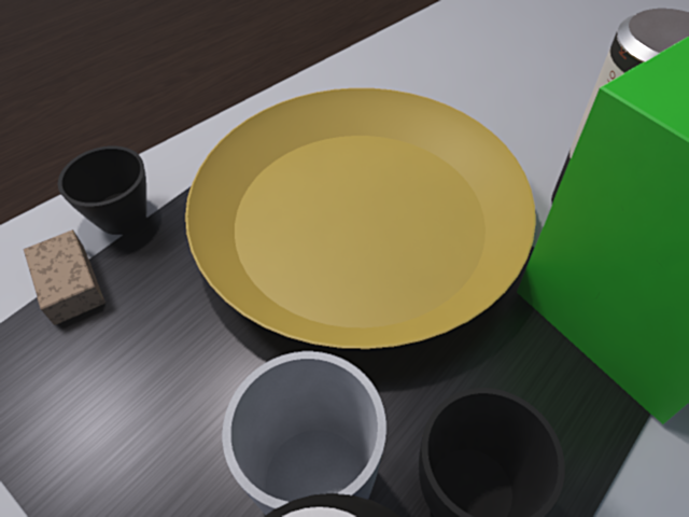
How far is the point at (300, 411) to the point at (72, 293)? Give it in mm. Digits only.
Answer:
158
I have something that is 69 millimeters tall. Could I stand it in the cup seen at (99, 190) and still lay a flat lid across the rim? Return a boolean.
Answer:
False
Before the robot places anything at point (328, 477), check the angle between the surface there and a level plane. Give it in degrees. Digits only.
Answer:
0
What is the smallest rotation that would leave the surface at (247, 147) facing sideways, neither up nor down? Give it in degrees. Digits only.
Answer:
47
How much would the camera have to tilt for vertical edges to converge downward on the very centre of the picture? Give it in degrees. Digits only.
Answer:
37
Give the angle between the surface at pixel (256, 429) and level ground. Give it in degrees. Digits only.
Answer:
87
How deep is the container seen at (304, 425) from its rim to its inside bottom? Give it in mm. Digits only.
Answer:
73
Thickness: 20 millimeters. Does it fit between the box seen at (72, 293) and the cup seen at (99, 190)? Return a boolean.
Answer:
False
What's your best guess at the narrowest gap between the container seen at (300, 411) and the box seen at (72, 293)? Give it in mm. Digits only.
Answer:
142
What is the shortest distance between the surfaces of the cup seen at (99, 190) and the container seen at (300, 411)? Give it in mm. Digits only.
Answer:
169
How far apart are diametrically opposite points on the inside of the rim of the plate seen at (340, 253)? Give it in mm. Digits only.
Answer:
217
